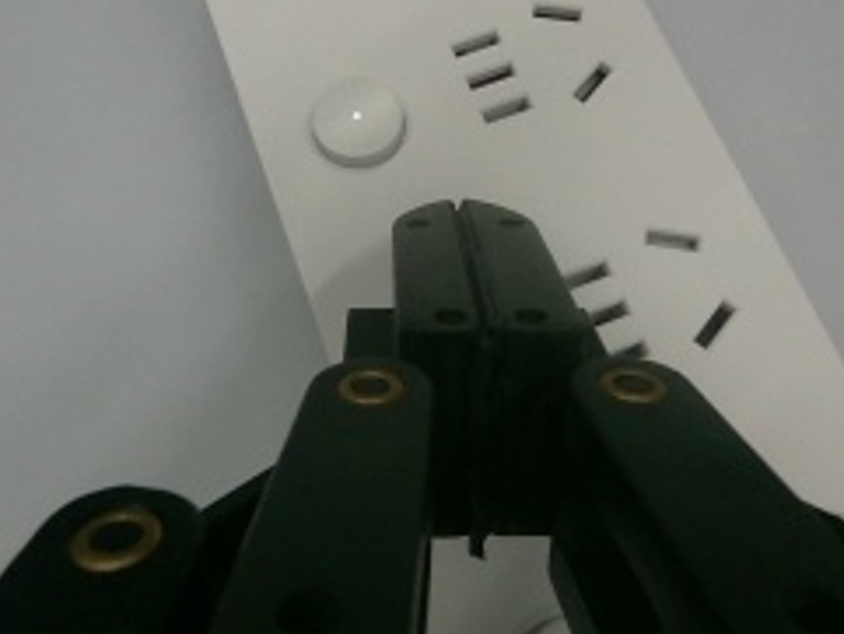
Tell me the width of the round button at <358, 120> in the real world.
1.4 centimetres.
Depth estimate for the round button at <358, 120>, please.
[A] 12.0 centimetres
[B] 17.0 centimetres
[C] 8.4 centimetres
A
